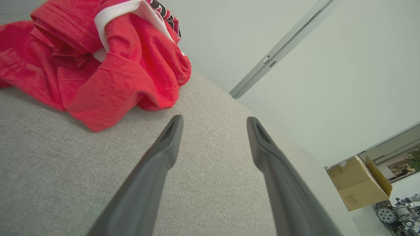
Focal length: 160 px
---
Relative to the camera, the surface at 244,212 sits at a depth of 228 mm.
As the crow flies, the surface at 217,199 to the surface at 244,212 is 50 mm.
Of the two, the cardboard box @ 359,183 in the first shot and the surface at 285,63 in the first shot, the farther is the cardboard box @ 359,183 in the first shot.
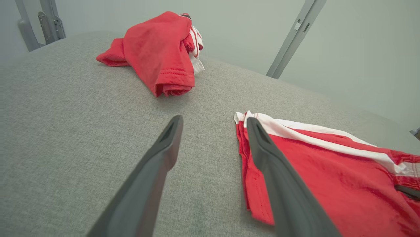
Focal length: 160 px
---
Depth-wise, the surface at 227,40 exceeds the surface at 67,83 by 382 mm.
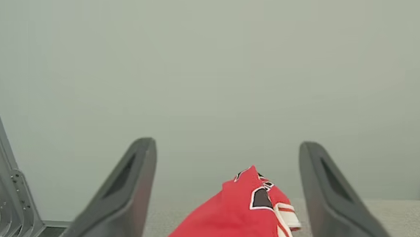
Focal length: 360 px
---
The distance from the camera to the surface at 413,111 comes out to 613 mm.
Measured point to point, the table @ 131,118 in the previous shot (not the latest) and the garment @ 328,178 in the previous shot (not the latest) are 258 mm apart.
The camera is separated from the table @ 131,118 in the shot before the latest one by 194 mm.
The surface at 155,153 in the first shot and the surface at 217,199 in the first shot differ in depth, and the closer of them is the surface at 155,153 in the first shot.
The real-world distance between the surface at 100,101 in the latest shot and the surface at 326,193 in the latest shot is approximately 574 mm.
